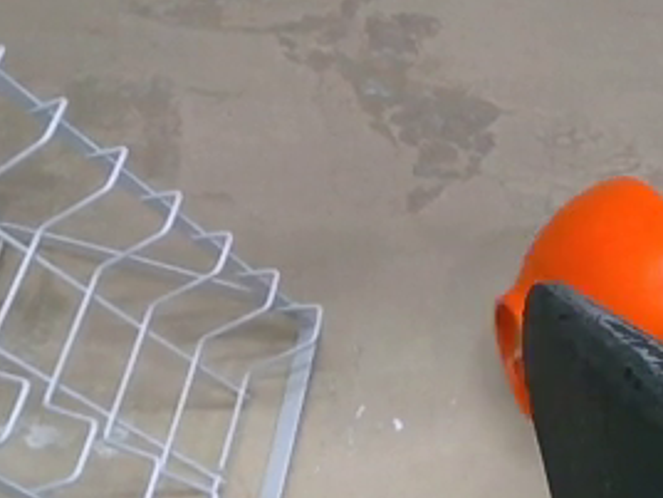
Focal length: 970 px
the point at [404, 496] depth: 53.2 centimetres
the point at [547, 234] depth estimate: 35.5 centimetres
camera-to-point at [105, 87] distance: 61.5 centimetres
depth reading for the point at [609, 412]: 11.3 centimetres
the point at [171, 291] camera range: 55.8 centimetres
